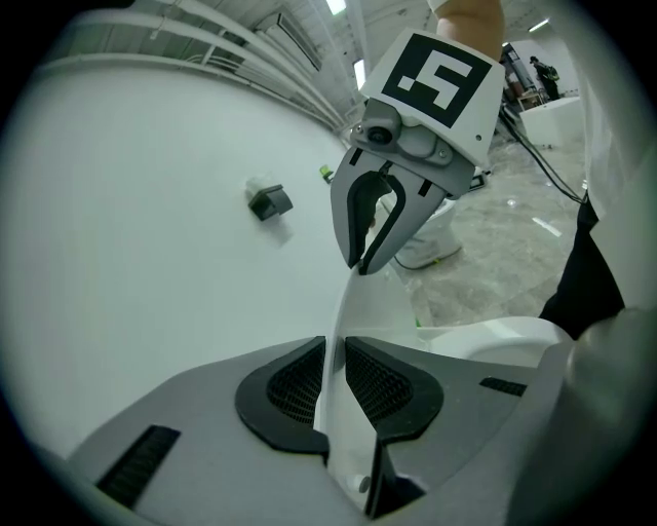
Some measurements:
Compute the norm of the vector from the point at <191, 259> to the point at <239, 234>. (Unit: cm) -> approx 21.2 cm
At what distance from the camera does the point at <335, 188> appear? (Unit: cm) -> The depth is 14.4 cm.
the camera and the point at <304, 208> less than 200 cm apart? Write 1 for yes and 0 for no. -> 1
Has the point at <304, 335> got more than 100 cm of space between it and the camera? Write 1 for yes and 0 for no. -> 0
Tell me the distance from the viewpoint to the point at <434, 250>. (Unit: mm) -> Somewhere near 1187 mm.
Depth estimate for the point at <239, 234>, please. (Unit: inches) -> It's about 21.8 in away.
